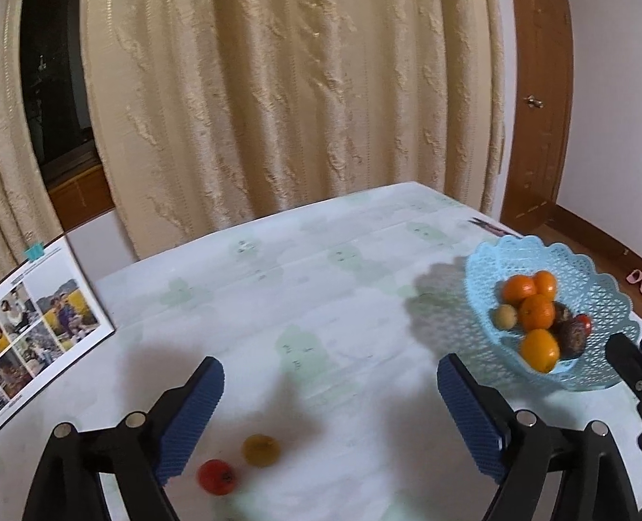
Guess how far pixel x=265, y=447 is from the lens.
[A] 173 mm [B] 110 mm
A
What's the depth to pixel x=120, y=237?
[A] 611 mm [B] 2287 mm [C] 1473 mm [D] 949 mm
A
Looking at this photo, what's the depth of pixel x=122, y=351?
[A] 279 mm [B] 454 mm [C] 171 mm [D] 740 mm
A
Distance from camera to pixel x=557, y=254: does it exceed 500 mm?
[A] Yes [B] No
B
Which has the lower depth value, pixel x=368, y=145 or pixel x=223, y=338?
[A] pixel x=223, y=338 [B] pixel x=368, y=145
A
